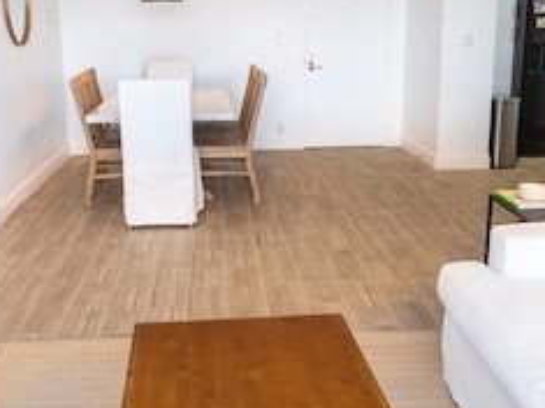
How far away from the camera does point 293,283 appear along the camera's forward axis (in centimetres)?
381

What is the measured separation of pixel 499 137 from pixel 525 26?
1.23 meters

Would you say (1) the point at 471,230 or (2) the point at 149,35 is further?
(2) the point at 149,35

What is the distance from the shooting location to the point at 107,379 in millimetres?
2792

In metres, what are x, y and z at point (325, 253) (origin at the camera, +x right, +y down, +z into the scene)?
(0.31, 0.30, 4.29)

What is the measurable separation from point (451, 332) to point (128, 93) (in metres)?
2.75

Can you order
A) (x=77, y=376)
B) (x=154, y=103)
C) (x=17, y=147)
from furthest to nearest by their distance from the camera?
1. (x=17, y=147)
2. (x=154, y=103)
3. (x=77, y=376)

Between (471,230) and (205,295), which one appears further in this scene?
(471,230)

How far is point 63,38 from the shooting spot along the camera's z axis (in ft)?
23.0

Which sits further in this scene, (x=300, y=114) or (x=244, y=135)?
(x=300, y=114)

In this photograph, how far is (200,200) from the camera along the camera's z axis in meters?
5.06

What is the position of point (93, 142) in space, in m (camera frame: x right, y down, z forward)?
(-1.32, -0.45, 5.19)

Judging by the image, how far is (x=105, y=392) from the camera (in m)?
2.69

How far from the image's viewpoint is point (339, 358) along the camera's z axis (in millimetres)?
2053

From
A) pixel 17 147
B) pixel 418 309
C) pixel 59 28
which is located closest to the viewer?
pixel 418 309

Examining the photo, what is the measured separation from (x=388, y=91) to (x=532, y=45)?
55.8 inches

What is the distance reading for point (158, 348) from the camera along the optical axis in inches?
83.9

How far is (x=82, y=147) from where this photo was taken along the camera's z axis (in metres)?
7.28

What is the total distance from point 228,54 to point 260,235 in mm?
3116

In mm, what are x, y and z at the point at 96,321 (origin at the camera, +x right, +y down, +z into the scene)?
(-848, 559, 3364)

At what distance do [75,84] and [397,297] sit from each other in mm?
3039

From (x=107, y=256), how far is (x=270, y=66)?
362 cm

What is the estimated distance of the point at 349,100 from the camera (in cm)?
747
